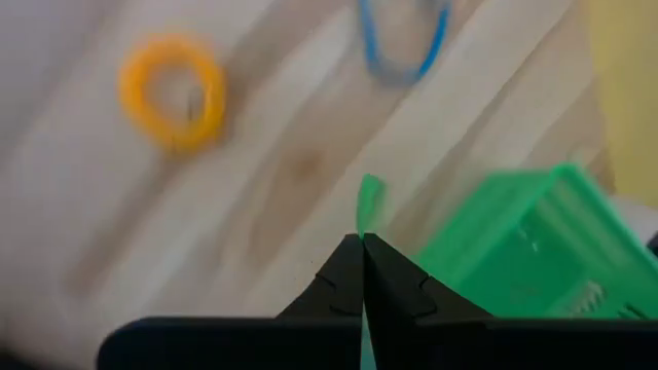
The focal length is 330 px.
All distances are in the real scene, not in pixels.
From the spot at pixel (96, 100) to the spot at pixel (82, 15) it is 3.8 centimetres.
Between the spot at pixel (624, 81) and the spot at pixel (82, 15), the lens is nearest to the spot at pixel (82, 15).
The range from the camera to the spot at pixel (96, 100) is 16.3 centimetres.
In the real scene, the spot at pixel (67, 46) and the spot at pixel (574, 271) are separated by 34.8 centimetres, point to point.
The distance from the camera to the spot at pixel (67, 46) comes out to 15.5 centimetres.
The camera is separated from the spot at pixel (574, 271) by 25.0 centimetres.
The spot at pixel (1, 125) sits 15.9 centimetres from the camera.
